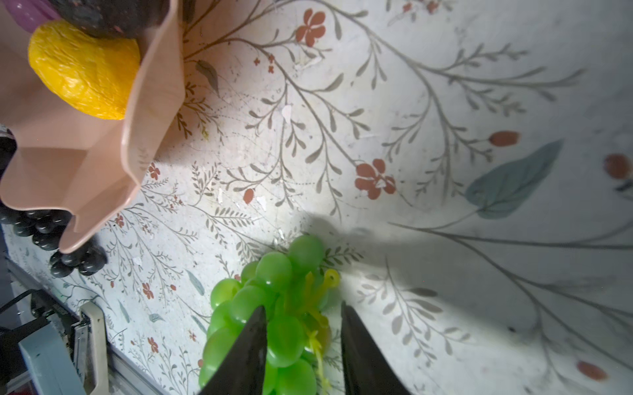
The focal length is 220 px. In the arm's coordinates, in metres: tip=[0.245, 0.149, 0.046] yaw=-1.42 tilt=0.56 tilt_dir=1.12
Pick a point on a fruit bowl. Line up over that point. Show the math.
Fruit bowl: at (82, 158)
Where the gripper would land: (321, 291)
Gap right in the picture ~ -0.197 m
Gap up in the picture ~ 0.061 m
Picture right, in the arm's axes = (cos(yaw), sin(yaw)) = (cos(-1.42), sin(-1.42)) = (0.150, -0.989)
Picture up, in the arm's axes = (-sin(yaw), cos(yaw)) = (0.989, 0.150)
Move = gap right * picture right + gap up * picture up = -0.197 * (0.150, -0.989) + 0.061 * (0.989, 0.150) = (0.031, 0.204) m
Goal = tip + move = (0.245, 0.149) + (0.031, 0.204) = (0.276, 0.353) m
Distance to move = sqrt(0.031**2 + 0.204**2) = 0.206 m
Lined up already (within 0.02 m)? 0.206 >= 0.02, so no
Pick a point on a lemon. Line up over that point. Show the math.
Lemon: at (86, 67)
Where the gripper would land: (321, 291)
Gap right in the picture ~ -0.131 m
Gap up in the picture ~ 0.110 m
Picture right, in the arm's axes = (cos(yaw), sin(yaw)) = (cos(-1.42), sin(-1.42)) = (0.150, -0.989)
Picture up, in the arm's axes = (-sin(yaw), cos(yaw)) = (0.989, 0.150)
Move = gap right * picture right + gap up * picture up = -0.131 * (0.150, -0.989) + 0.110 * (0.989, 0.150) = (0.089, 0.146) m
Goal = tip + move = (0.245, 0.149) + (0.089, 0.146) = (0.334, 0.295) m
Distance to move = sqrt(0.089**2 + 0.146**2) = 0.171 m
Lined up already (within 0.02 m)? 0.171 >= 0.02, so no
